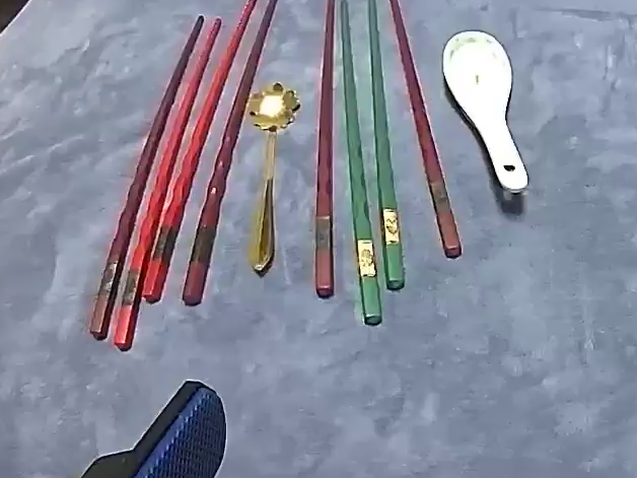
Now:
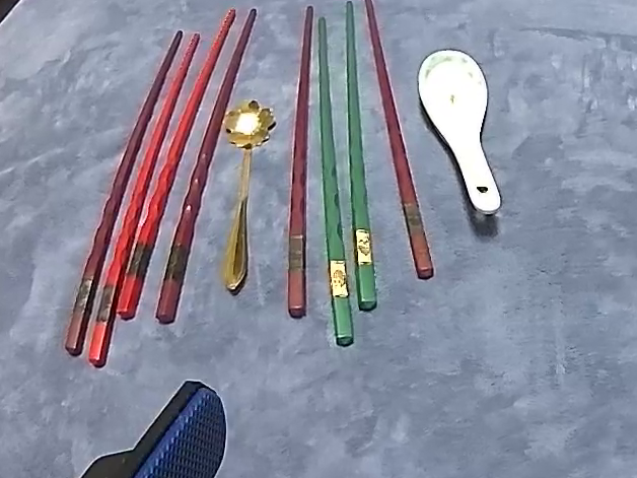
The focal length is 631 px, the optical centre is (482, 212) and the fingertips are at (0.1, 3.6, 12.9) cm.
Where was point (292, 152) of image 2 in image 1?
[317, 134]
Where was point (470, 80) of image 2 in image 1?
[494, 60]
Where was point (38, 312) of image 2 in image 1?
[60, 297]
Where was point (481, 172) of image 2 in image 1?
[508, 151]
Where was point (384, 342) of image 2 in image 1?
[412, 320]
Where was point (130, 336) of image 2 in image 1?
[155, 319]
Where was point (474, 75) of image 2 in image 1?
[498, 55]
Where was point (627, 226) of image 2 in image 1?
out of view
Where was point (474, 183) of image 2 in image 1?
[501, 161]
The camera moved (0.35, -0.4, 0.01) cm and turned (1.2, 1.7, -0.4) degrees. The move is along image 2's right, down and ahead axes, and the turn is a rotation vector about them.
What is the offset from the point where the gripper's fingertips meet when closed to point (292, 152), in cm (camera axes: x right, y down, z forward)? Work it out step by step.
Match in image 1: (317, 134)
Lens distortion: small
Corrected for the turn = (317, 134) rotated by (-1.2, -1.7, 0.4) degrees = (298, 146)
Parallax in x = 298 - 292 = 6 px, too small to triangulate
Depth ≈ 32.8 cm
Right of the camera ≈ -10.3 cm
Down from the camera ≈ -3.2 cm
Offset = (right, down, depth) - fingertips = (-10.3, -3.2, 32.8) - (0.1, 3.6, 12.9) = (-10.4, -6.8, 19.9) cm
Is that point where the fingertips would close? no
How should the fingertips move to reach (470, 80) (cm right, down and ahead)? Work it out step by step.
Match in image 1: (494, 60)
Lens distortion: small
Corrected for the turn = (494, 60) rotated by (-1.2, -1.7, 0.4) degrees = (476, 74)
Parallax in x = 476 - 470 = 6 px, too small to triangulate
Depth ≈ 34.8 cm
Right of the camera = (x - centre x) × depth / focal length = (470 - 482) × 34.8 / 631 = -0.7 cm
Down from the camera = (y - centre y) × depth / focal length = (80 - 212) × 34.8 / 631 = -7.3 cm
Offset = (right, down, depth) - fingertips = (-0.7, -7.3, 34.8) - (0.1, 3.6, 12.9) = (-0.8, -10.9, 21.9) cm
Is that point where the fingertips would close? no
